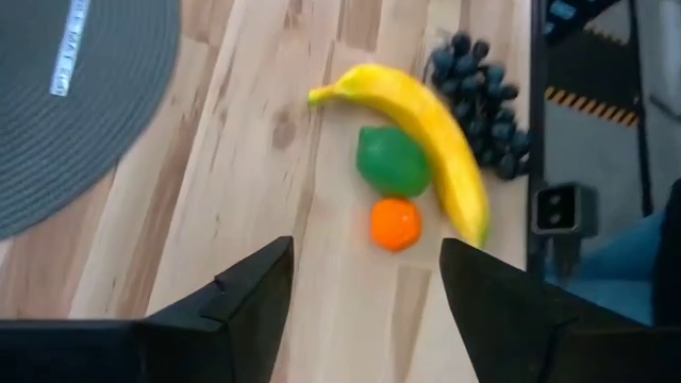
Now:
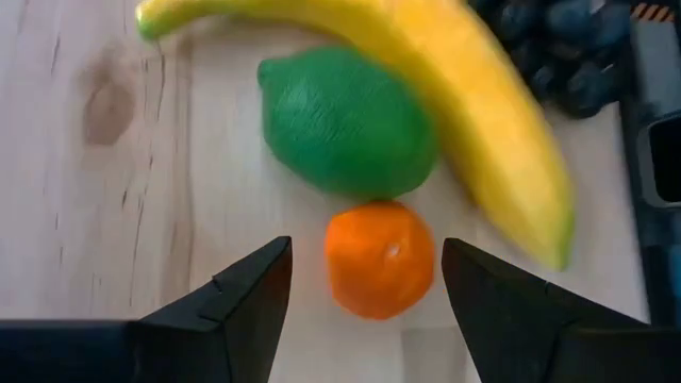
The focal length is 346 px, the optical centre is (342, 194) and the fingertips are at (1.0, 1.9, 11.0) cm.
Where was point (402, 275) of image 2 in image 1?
[405, 230]
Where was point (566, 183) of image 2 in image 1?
[486, 207]
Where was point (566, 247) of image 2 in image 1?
[484, 237]
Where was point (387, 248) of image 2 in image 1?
[401, 217]
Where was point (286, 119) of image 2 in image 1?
[368, 155]
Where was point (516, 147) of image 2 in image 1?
[466, 186]
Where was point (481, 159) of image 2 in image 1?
[448, 188]
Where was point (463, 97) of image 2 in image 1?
[445, 158]
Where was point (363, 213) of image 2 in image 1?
[392, 201]
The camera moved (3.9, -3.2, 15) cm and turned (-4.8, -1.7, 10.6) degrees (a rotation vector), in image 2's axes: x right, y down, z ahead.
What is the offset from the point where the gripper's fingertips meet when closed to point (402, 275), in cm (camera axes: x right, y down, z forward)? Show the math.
Same point in image 1: (405, 230)
Lens distortion: small
With the camera's turn undone = (405, 230) rotated by (4.8, 1.7, -10.6) degrees = (418, 188)
Shift in y = 188 - 275 = -87 px
Pixels from centre = 188 - 194 = -6 px
Depth = (focal length * move down - pixels from centre * move ahead) / shift = (346 * (-3.2) - (-6) * 15) / (-87) = (-1107.2 - (-90)) / (-87) = -1017.2 / (-87) = 11.7 cm
Right of the camera = (x - centre x) * depth / focal length = (402 - 342) * 11.7 / 346 = 2.0 cm
Down from the camera = (y - centre y) * depth / focal length = (275 - 194) * 11.7 / 346 = 2.7 cm
Offset = (right, down, depth) - fingertips = (2.0, 2.7, 11.7) - (1.0, 1.9, 11.0) = (1.0, 0.8, 0.7) cm
Between the fingers? maybe
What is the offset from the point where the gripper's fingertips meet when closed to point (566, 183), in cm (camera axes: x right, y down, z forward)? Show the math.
Same point in image 1: (486, 207)
Lens distortion: small
With the camera's turn undone = (486, 207) rotated by (4.8, 1.7, -10.6) degrees = (496, 150)
Shift in x = 496 - 566 = -70 px
Pixels from centre = 496 - 342 = 154 px
Depth = (focal length * move right - pixels from centre * move ahead) / shift = (346 * 3.9 - 154 * 15) / (-70) = (1349.4 - 2310) / (-70) = -960.6 / (-70) = 13.7 cm
Right of the camera = (x - centre x) * depth / focal length = (566 - 342) * 13.7 / 346 = 8.9 cm
Down from the camera = (y - centre y) * depth / focal length = (183 - 194) * 13.7 / 346 = -0.4 cm
Offset = (right, down, depth) - fingertips = (8.9, -0.4, 13.7) - (1.0, 1.9, 11.0) = (7.9, -2.3, 2.7) cm
Between the fingers? no
